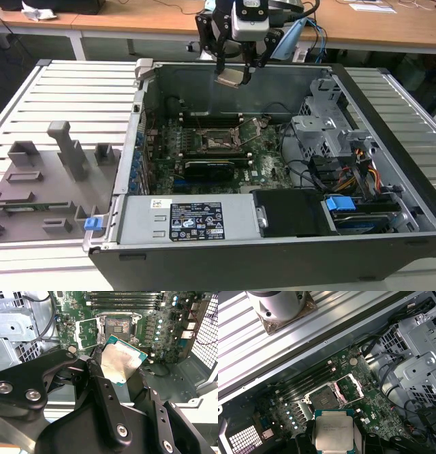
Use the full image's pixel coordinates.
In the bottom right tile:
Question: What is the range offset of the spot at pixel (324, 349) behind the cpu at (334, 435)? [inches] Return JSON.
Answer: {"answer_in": 4.3}

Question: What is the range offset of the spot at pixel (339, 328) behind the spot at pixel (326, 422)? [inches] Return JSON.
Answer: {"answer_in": 1.8}

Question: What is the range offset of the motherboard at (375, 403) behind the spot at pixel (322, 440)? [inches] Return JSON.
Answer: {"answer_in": 7.4}

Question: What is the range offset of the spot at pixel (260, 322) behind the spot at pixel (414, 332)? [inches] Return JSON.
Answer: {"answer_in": 4.5}

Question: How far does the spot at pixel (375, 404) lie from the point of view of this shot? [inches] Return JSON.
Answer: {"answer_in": 13.3}

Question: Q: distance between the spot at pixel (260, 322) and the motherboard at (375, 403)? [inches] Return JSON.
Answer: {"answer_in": 15.1}

